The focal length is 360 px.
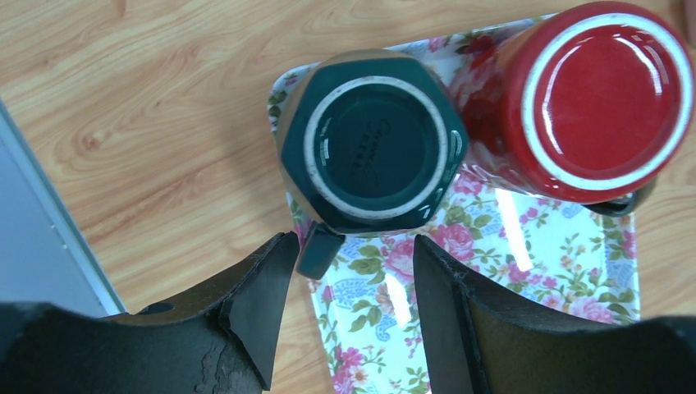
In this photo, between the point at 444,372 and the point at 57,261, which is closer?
the point at 444,372

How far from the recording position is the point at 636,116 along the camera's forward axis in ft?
0.455

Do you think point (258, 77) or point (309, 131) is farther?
point (258, 77)

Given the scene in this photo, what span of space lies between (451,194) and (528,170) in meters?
0.083

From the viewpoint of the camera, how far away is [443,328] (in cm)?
9.9

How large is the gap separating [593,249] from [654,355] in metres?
0.244

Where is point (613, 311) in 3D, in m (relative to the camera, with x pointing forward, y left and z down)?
(0.246, -0.182, 0.078)

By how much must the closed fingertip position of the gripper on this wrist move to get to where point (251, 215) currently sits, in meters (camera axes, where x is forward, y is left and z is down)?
(0.083, 0.066, -0.007)

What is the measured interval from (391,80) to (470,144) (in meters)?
0.089

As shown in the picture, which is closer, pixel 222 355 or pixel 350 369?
pixel 222 355

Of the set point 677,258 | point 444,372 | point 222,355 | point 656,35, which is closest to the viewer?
point 222,355

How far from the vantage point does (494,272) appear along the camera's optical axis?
240 millimetres

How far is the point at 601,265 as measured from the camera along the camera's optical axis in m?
0.241

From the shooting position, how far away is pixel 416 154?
115mm

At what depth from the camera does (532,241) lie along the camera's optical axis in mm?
236

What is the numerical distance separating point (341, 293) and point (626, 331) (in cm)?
21.1

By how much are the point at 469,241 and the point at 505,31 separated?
13.0 centimetres

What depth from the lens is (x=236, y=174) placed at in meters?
0.228

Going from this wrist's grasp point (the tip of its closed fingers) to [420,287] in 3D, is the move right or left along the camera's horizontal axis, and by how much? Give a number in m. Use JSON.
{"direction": "right", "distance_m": 0.026}

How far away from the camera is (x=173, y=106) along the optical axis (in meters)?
0.220

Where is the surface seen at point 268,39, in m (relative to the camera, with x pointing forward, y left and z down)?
(0.214, 0.052, -0.097)

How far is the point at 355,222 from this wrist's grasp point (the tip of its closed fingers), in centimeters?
3.1

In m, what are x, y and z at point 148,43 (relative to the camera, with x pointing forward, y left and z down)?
(0.213, 0.124, -0.095)

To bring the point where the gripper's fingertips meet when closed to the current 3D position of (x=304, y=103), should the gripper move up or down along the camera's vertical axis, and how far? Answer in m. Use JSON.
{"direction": "up", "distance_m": 0.050}

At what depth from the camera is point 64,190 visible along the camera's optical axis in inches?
8.93

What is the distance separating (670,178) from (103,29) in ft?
1.226

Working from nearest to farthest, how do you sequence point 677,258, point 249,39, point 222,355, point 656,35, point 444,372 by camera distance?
point 222,355
point 444,372
point 656,35
point 249,39
point 677,258
